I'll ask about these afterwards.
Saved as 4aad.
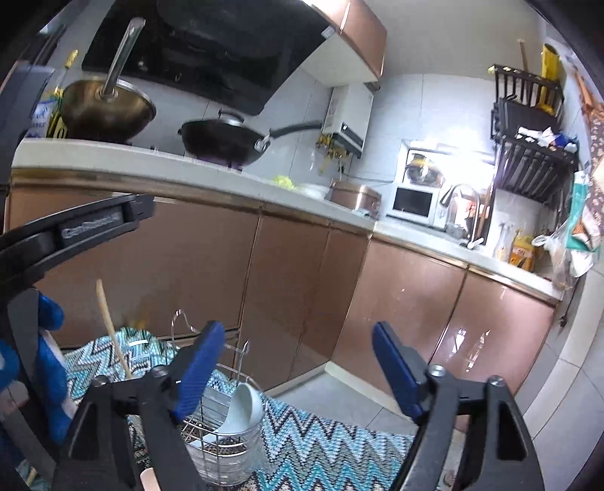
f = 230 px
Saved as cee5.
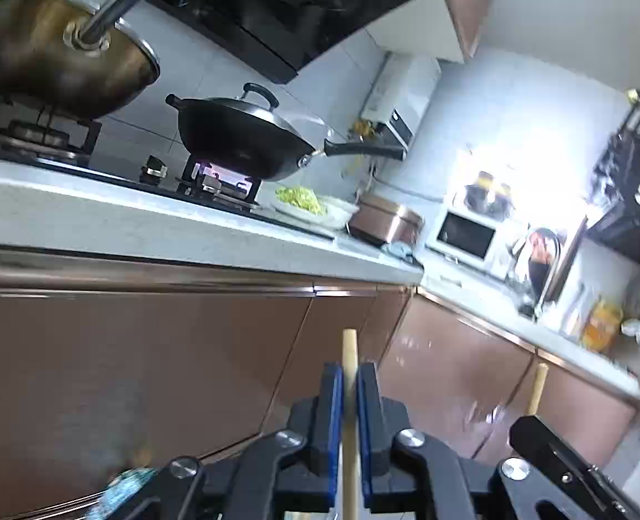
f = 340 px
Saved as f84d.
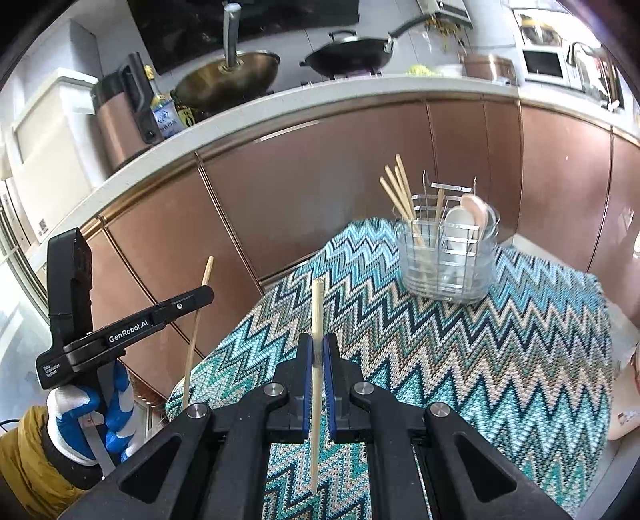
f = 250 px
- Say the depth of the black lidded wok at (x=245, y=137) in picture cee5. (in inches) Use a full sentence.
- The image puts the black lidded wok at (x=245, y=137) in picture cee5 at a depth of 23.3 inches.
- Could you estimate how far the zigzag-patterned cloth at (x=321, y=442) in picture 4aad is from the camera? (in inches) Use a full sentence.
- The depth of the zigzag-patterned cloth at (x=321, y=442) in picture 4aad is 10.0 inches.
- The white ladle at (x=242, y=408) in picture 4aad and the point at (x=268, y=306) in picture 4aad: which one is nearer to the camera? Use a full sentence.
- From the camera's viewpoint, the closer of the white ladle at (x=242, y=408) in picture 4aad and the point at (x=268, y=306) in picture 4aad is the white ladle at (x=242, y=408) in picture 4aad.
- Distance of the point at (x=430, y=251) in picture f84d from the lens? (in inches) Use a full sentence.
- The distance from the camera to the point at (x=430, y=251) in picture f84d is 11.6 inches.
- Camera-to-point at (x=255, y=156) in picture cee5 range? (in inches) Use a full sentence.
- The camera sees the point at (x=255, y=156) in picture cee5 at a depth of 24.7 inches.
